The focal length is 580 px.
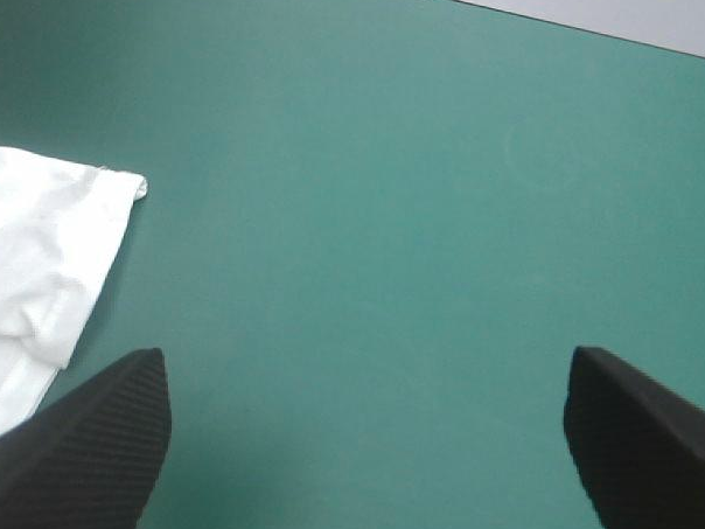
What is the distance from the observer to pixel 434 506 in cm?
34.0

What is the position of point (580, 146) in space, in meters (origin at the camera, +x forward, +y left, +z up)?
(0.446, -0.178, 0.092)

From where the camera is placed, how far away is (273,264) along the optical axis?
355mm

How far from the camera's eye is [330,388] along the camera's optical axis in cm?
34.4

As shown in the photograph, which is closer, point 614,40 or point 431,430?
point 431,430

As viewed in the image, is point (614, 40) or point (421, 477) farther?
point (614, 40)

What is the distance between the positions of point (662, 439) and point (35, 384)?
30.3 cm

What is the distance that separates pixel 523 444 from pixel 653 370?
4.45 inches

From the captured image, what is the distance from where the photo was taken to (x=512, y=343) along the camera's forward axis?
0.38 metres

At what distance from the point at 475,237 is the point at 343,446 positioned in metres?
0.16

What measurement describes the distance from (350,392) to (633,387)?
25.7 centimetres

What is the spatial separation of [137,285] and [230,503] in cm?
12.9

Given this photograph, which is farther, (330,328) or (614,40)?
(614,40)

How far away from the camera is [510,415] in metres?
0.37

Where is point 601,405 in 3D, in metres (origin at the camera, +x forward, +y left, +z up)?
(0.106, -0.045, -0.026)

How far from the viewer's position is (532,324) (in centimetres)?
38.9

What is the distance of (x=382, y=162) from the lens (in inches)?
15.56

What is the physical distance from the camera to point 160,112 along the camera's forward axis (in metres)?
0.37

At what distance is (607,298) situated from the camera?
16.11 inches

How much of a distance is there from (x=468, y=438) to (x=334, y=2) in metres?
0.32

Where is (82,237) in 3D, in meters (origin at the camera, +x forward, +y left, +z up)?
(0.320, 0.149, 0.015)
